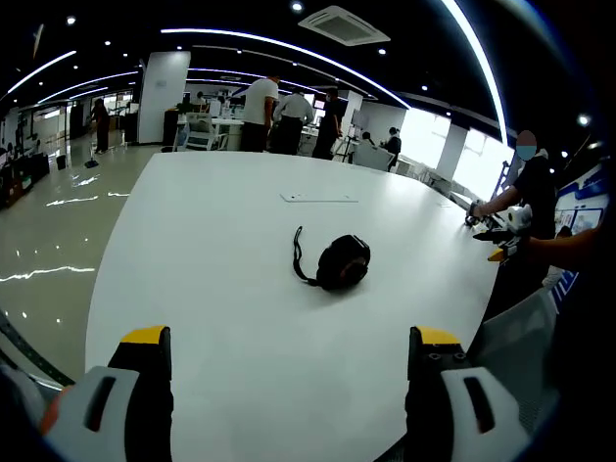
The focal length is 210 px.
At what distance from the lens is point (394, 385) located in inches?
7.81

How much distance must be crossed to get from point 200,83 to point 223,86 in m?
0.826

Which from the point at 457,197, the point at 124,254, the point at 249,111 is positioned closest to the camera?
the point at 124,254

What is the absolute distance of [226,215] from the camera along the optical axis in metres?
0.440

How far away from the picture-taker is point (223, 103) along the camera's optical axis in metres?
4.534

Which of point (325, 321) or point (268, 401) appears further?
point (325, 321)

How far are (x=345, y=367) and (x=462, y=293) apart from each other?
0.412 m

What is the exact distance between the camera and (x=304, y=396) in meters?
0.173

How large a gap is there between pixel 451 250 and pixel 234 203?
0.748 meters

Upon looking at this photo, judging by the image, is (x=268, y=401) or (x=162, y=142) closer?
(x=268, y=401)

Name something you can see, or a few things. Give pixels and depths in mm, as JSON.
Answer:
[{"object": "tape measure", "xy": [345, 262], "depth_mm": 301}]

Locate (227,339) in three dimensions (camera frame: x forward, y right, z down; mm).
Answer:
(211, -96, 130)

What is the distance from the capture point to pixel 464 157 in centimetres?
422.3

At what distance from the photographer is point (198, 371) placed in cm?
16.2

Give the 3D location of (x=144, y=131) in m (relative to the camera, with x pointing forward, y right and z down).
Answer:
(3.368, -3.893, -2.456)

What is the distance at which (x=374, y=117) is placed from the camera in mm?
6340

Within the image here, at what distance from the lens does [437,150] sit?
4903 mm

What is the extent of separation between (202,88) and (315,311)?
7.436 m
